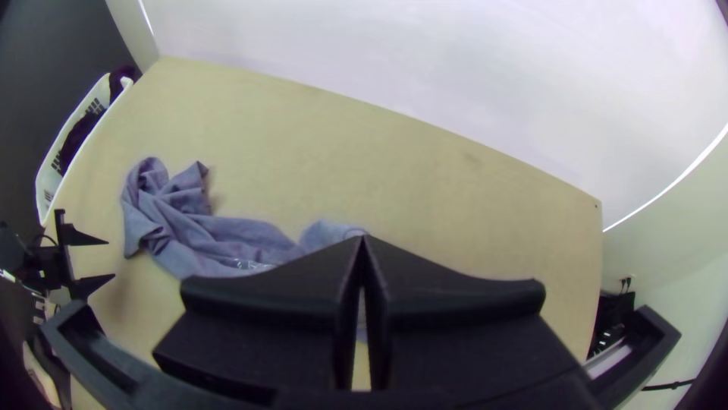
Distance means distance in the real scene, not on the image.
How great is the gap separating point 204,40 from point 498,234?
928mm

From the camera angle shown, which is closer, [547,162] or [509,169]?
[509,169]

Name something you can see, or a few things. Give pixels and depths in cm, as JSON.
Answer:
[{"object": "t-shirt", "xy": [228, 236], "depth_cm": 32.2}]

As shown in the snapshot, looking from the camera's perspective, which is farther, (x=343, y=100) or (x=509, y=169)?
(x=343, y=100)

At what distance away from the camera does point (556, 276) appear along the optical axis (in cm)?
29.6

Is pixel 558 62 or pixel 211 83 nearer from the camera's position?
pixel 558 62

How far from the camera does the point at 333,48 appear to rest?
0.521 meters

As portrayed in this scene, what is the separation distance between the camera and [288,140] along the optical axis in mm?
406

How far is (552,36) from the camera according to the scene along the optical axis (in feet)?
0.976

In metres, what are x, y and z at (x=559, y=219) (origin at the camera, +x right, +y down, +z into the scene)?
(0.326, 0.075, 0.343)

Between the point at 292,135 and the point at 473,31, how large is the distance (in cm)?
35.4

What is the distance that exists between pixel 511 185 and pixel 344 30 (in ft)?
1.403

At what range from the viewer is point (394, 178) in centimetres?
37.6

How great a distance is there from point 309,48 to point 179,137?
34.6 centimetres

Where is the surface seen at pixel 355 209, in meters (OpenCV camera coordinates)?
(-0.013, 0.047, 0.351)

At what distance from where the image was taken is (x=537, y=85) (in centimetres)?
38.4

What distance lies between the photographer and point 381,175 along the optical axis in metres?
0.378

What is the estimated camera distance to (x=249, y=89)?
1.536 feet
